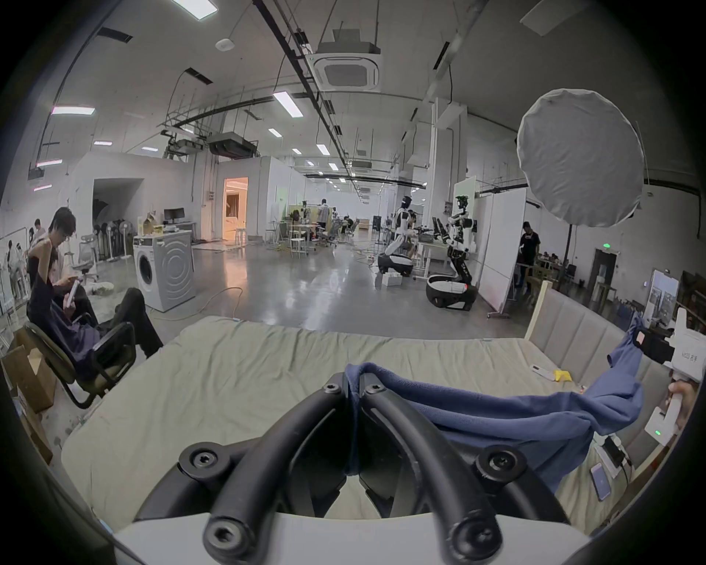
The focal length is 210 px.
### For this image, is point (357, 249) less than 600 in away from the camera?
Yes.

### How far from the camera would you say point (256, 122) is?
Roughly 507.8 cm.

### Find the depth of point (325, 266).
Roughly 433.6 cm.

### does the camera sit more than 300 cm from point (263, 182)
Yes.

